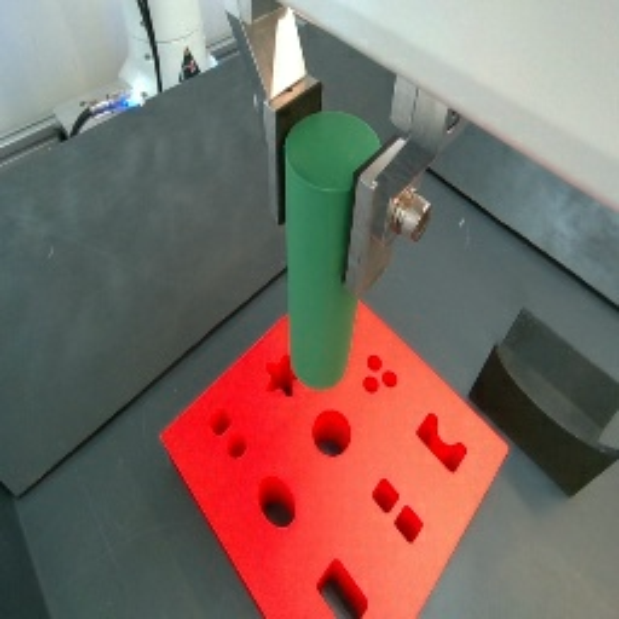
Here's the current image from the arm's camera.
What's farther from the viewpoint: the red block located at (303, 545) or the smooth green cylinder peg located at (320, 291)?
=> red block
I need to know which is nearer the camera, pixel (438, 504) or pixel (475, 39).
=> pixel (475, 39)
I'd like the distance from the camera to pixel (105, 32). Report lengths in cm. Leave out the unit.
=> 64.4
distance from the smooth green cylinder peg located at (320, 291) to the red block located at (303, 545)? Report lengths in cm. Leave out the unit.
=> 21.3
